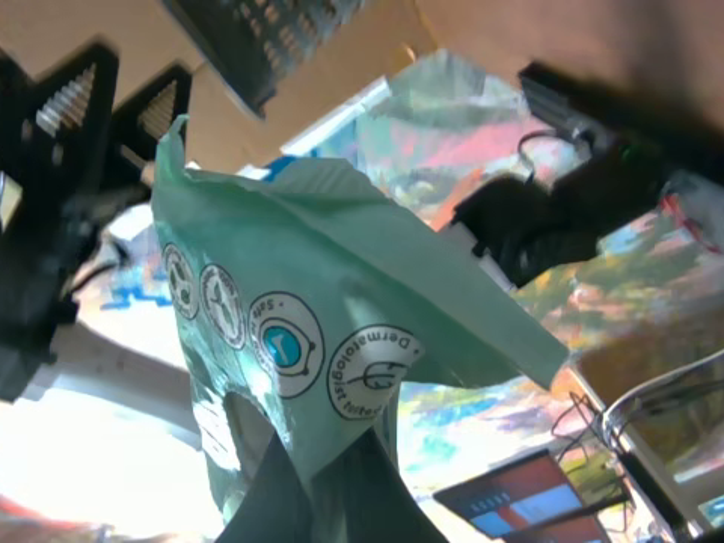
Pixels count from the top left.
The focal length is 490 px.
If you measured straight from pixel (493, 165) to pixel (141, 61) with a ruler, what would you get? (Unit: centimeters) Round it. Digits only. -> 74
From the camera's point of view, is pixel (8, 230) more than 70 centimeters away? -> No
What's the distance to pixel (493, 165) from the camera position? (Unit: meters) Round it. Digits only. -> 1.10
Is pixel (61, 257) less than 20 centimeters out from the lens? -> No
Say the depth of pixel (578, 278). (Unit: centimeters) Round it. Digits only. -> 140
